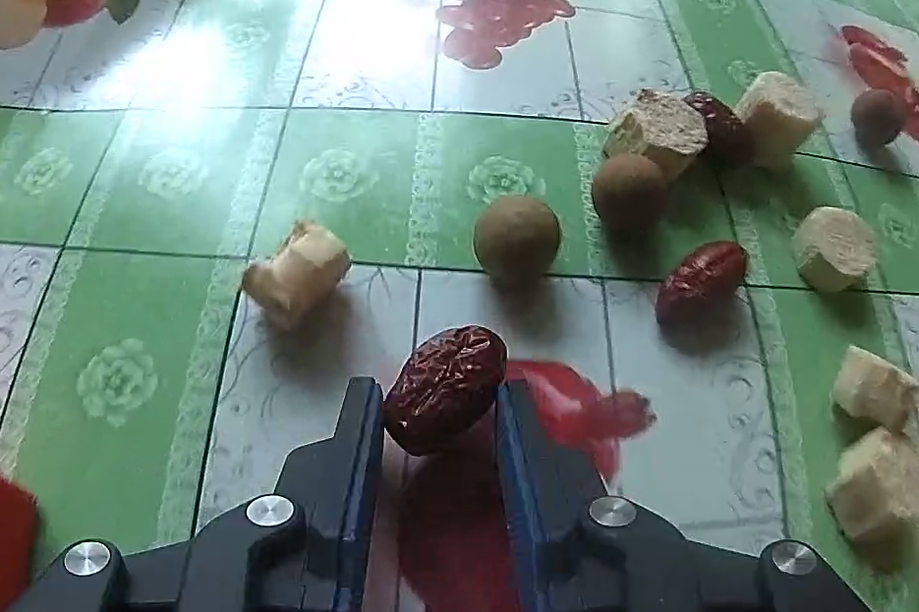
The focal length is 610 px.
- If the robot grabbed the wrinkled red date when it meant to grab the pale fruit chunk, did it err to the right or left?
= right
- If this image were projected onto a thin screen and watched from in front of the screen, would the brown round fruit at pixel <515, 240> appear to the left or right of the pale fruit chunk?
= right
